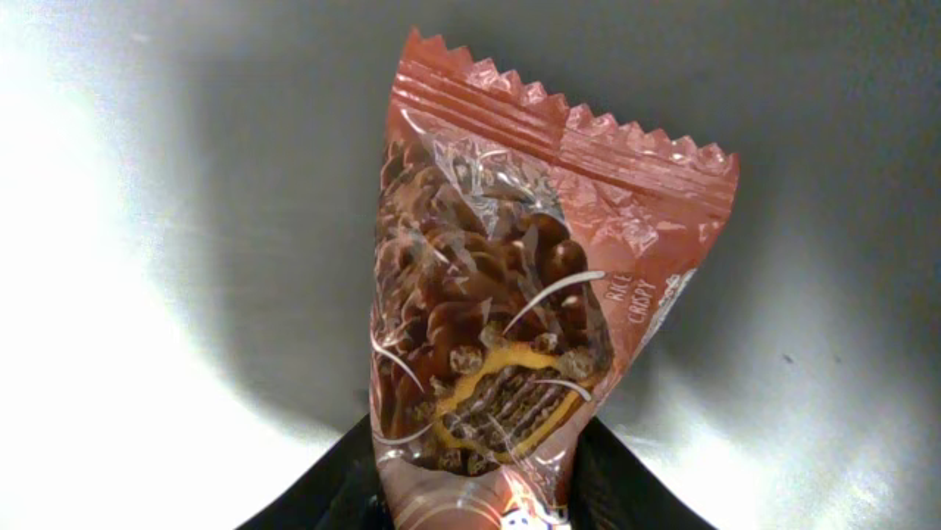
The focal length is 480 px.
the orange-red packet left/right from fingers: right: 1.2 cm
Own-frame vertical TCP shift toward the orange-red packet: up
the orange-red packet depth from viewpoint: 6.9 cm
